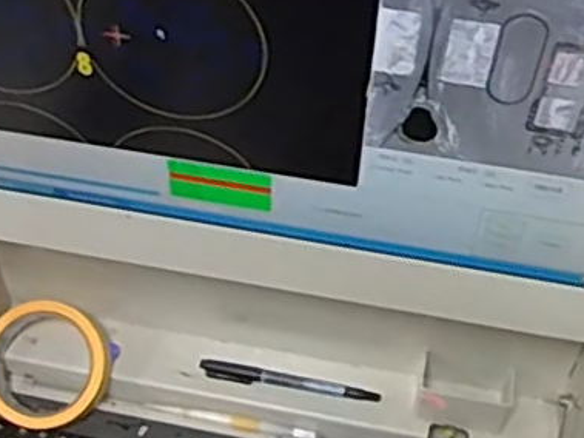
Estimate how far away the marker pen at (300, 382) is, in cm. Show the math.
Opposite edges: (198, 366), (381, 396)
Actual size across the line of sight ≈ 14.2 cm
Apparent size = √((381 − 198)² + (396 − 366)²) = 185 px
Focal length ≈ 910 px
Depth = focal length × actual size / apparent size = 910 × 14.2 / 185 = 69.8 cm
